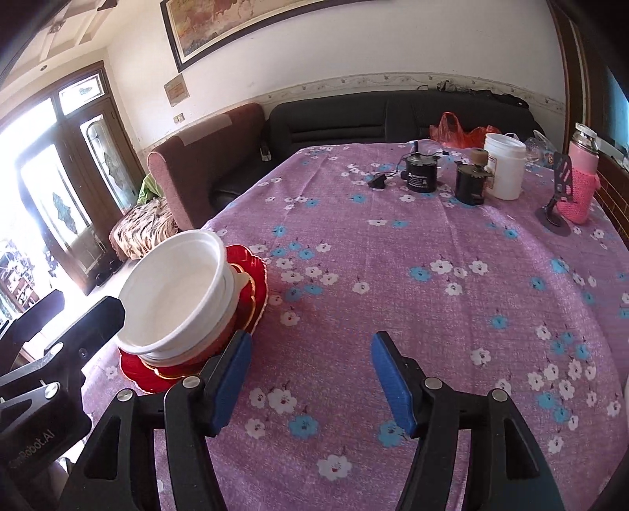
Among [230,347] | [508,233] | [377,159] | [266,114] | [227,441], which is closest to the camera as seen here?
[230,347]

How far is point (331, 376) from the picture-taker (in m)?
0.197

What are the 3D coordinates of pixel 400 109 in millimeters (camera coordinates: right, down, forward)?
(517, -940, 1098)

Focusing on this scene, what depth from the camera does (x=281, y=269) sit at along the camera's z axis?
305mm

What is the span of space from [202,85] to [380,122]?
5.437ft

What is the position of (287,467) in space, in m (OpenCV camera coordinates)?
(-0.018, 0.154, 0.143)

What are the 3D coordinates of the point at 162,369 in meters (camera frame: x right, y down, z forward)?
(-0.147, 0.097, 0.192)

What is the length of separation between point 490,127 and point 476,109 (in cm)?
30.7

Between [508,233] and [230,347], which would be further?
[508,233]

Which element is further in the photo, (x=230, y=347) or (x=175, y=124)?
(x=175, y=124)

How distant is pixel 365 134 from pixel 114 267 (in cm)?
280.8

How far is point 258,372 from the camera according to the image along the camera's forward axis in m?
0.213

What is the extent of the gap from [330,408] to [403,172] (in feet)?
1.321

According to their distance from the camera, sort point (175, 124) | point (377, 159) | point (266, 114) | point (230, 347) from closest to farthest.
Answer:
point (230, 347) < point (377, 159) < point (266, 114) < point (175, 124)

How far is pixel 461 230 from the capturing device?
0.282m

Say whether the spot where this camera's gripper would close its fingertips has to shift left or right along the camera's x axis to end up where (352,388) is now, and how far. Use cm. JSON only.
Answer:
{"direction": "right", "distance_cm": 3.4}

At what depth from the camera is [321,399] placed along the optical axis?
0.183 m

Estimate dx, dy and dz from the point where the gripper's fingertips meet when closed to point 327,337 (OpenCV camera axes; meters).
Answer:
(0.015, 0.028, 0.097)

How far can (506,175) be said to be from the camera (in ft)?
0.942

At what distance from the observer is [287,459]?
0.147 metres

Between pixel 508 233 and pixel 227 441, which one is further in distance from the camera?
pixel 508 233

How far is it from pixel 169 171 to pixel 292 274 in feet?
3.864

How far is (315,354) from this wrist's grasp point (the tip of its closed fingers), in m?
0.096

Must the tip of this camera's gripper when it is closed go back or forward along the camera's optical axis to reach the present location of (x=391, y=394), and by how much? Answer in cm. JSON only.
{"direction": "back", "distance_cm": 4.6}

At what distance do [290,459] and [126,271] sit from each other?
2.627 metres

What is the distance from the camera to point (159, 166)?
1035mm

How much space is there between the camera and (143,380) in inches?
6.97
